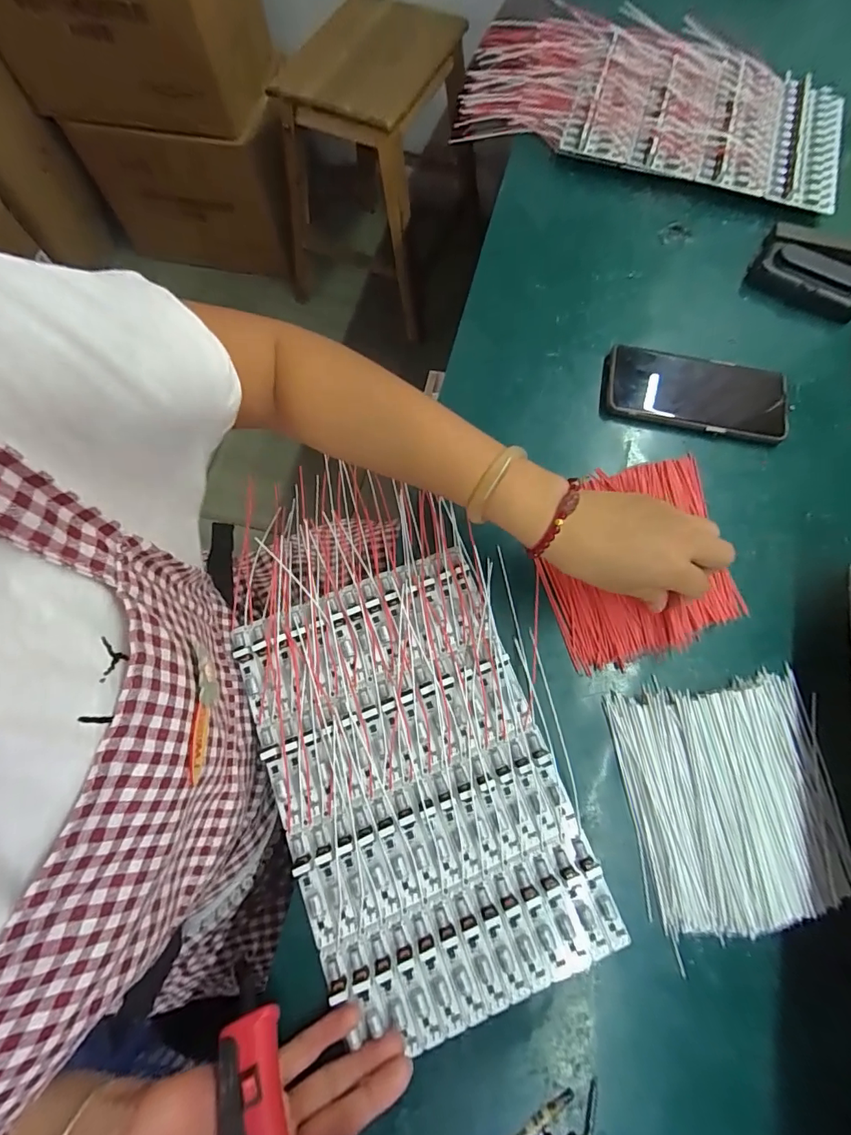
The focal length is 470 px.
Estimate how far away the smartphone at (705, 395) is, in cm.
43.8
